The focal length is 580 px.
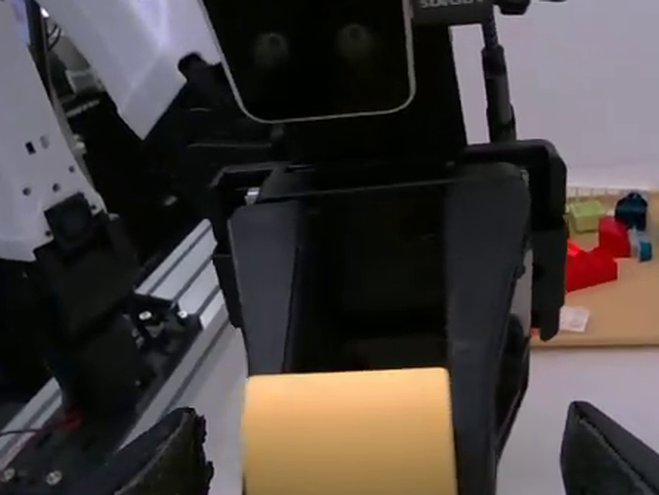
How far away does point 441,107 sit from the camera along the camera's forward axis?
0.15m

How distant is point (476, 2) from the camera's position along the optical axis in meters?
0.12

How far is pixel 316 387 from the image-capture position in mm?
93

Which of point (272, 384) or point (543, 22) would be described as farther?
point (543, 22)

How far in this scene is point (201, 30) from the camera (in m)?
0.26

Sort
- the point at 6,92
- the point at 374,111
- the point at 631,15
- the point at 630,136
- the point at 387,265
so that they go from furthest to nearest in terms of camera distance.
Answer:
the point at 630,136 → the point at 631,15 → the point at 6,92 → the point at 387,265 → the point at 374,111

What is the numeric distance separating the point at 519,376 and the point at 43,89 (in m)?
0.35

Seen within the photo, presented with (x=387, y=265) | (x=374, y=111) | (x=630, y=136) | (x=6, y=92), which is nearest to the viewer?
(x=374, y=111)

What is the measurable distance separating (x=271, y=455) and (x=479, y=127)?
0.74 meters

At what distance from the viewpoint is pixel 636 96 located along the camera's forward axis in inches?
28.00

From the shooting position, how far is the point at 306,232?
14.2 centimetres

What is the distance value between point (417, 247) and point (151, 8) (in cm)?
17.6

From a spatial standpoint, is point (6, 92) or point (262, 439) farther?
point (6, 92)

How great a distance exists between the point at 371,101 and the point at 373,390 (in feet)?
0.21

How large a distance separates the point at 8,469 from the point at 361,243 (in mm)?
399

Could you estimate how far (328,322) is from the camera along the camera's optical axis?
15.0cm

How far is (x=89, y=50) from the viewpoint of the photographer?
0.27 meters

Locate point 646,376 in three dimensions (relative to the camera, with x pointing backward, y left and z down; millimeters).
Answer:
(-434, -247, 101)

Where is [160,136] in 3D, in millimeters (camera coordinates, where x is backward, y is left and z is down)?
(-267, 76, -50)

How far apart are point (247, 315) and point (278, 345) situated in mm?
11

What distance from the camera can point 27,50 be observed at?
14.16 inches

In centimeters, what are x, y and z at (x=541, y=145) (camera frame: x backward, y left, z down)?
(-15.5, -5.9, -2.8)

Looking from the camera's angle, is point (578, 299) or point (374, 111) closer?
point (374, 111)
